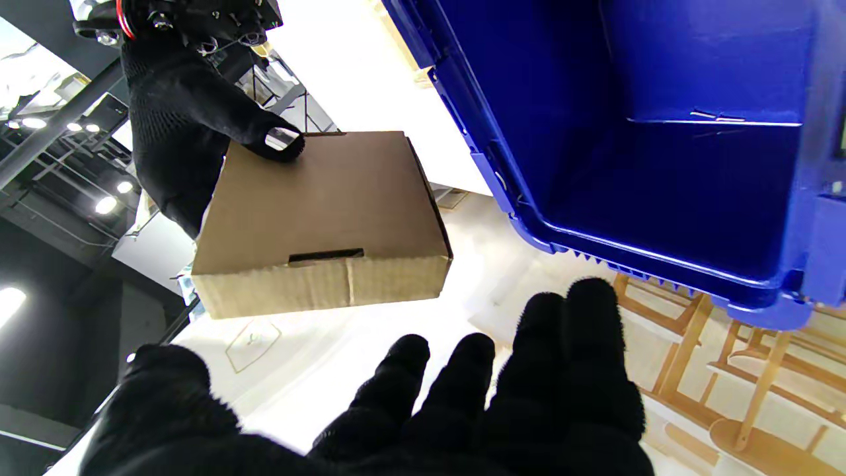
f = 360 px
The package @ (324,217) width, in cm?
My estimate is 10.4 centimeters.
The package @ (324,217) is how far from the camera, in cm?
About 16.3 centimeters from the camera.
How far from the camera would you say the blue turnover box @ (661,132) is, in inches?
Roughly 12.1 inches.
